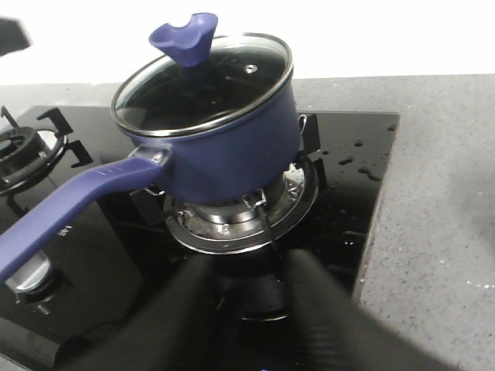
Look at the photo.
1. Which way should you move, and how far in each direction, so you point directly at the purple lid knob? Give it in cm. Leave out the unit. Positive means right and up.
[-4.7, +6.5]
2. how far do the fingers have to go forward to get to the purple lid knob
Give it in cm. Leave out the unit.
22.3
